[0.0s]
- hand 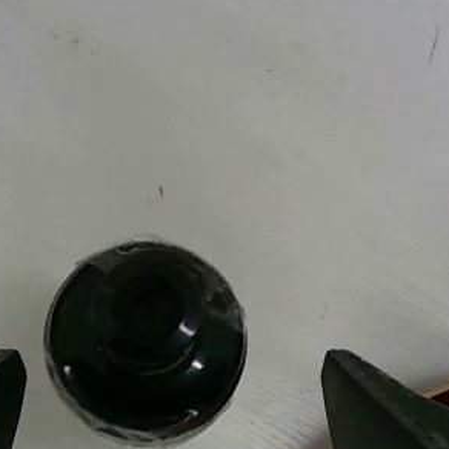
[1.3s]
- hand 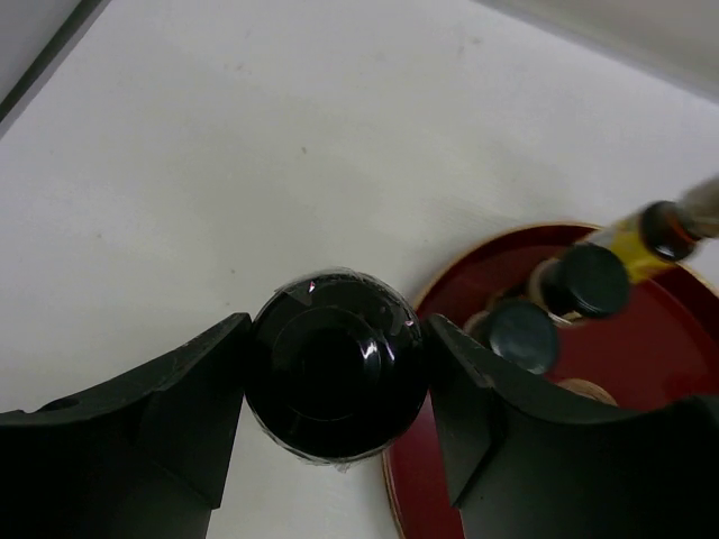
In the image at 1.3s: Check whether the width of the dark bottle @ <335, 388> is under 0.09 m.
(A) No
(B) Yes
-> B
